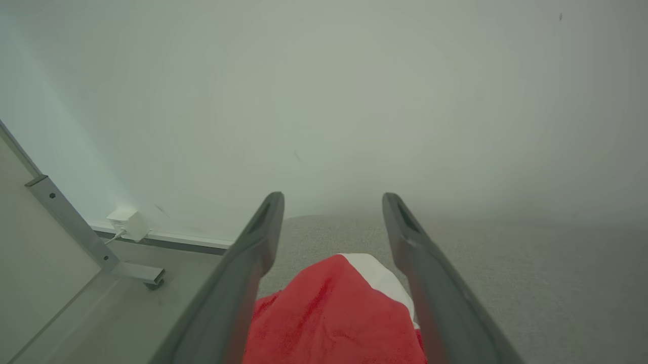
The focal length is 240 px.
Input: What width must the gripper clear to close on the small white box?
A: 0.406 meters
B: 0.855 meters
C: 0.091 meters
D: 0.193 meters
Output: C
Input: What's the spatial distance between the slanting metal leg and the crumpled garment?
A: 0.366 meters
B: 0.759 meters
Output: B
